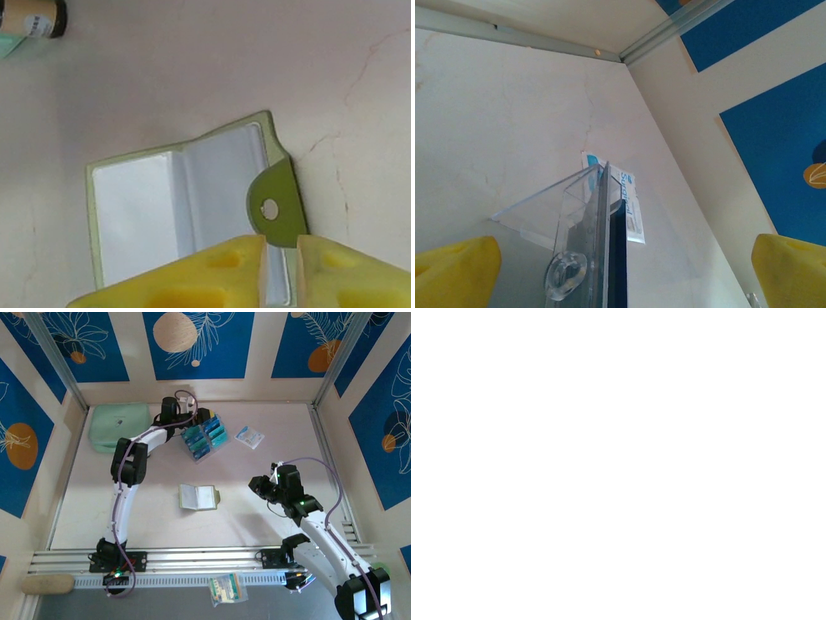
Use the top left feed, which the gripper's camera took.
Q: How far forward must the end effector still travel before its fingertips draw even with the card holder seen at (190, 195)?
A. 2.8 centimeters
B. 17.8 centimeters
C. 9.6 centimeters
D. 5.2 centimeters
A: B
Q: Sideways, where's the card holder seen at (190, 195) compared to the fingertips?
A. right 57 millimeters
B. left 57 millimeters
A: B
